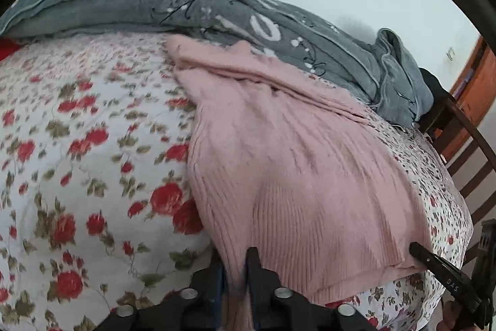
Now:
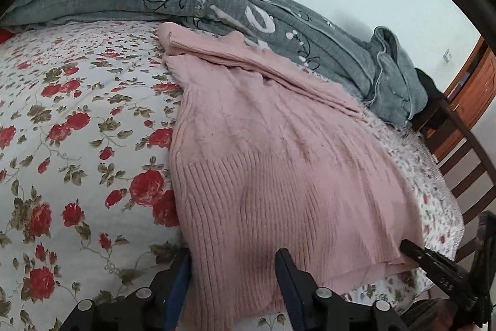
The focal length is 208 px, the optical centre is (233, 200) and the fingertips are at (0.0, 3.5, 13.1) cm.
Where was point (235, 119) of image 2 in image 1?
[246, 132]
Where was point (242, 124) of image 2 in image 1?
[252, 136]
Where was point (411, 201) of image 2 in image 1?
[417, 205]
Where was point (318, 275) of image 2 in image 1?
[324, 279]
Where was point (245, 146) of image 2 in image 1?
[256, 158]
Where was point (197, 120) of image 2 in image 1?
[211, 134]
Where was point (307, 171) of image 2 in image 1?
[314, 180]
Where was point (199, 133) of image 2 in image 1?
[213, 149]
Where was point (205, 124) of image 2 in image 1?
[219, 137]
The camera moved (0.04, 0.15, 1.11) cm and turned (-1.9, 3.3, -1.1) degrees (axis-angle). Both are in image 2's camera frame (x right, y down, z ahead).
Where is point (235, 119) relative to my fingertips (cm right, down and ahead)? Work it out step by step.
In image 1: (246, 132)
Lens distortion: small
Without the rotation = (246, 132) rotated by (1.9, -3.3, 1.1) degrees = (235, 125)
Parallax in y = 125 - 119 = 6 px, too small to triangulate
Depth: about 15.2 cm
Right of the camera: about 0.1 cm
Down from the camera: about -6.2 cm
From the fingertips = (right, down, depth) - fingertips = (0.1, -6.2, 15.2) - (0.0, 3.5, 13.1) = (0.1, -9.7, 2.1) cm
Between the fingers? no
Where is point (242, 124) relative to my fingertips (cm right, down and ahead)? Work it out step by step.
In image 1: (252, 136)
Lens distortion: small
Without the rotation = (252, 136) rotated by (1.9, -3.3, 1.1) degrees = (241, 129)
Parallax in y = 129 - 124 = 5 px, too small to triangulate
Depth: about 15.1 cm
Right of the camera: about 0.6 cm
Down from the camera: about -5.8 cm
From the fingertips = (right, down, depth) - fingertips = (0.6, -5.8, 15.1) - (0.0, 3.5, 13.1) = (0.6, -9.3, 2.0) cm
Between the fingers? no
